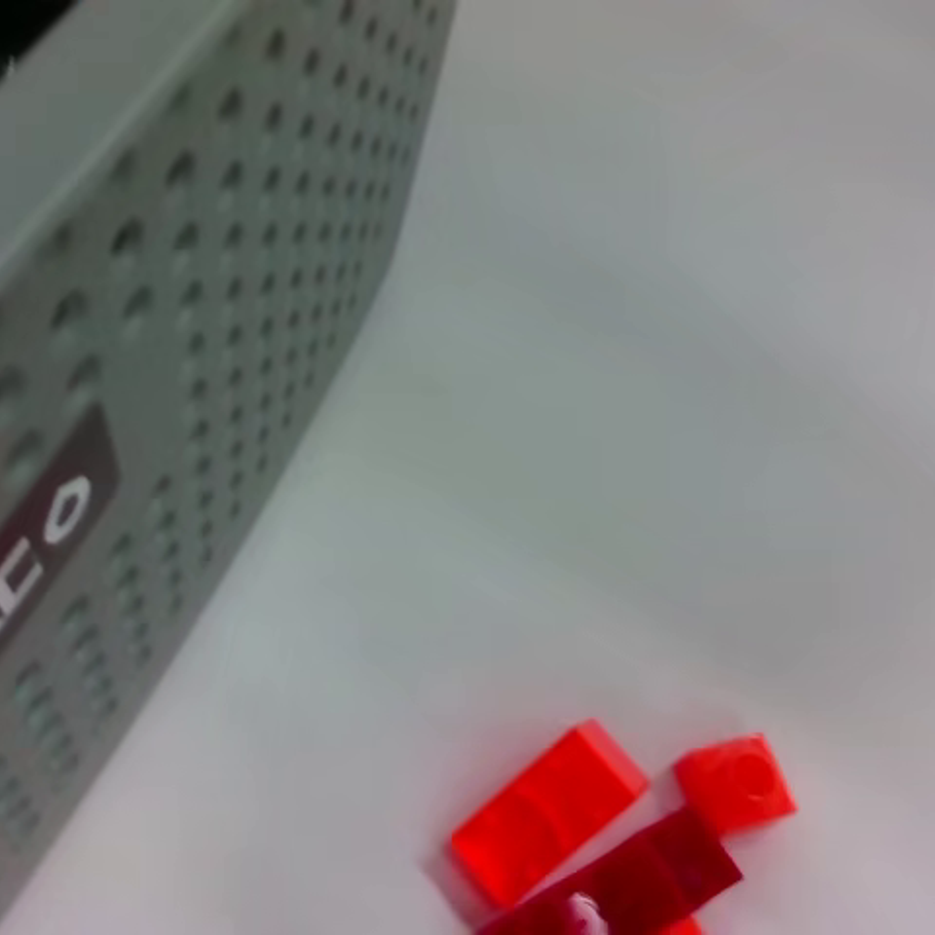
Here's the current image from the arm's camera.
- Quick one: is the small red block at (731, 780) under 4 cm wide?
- Yep.
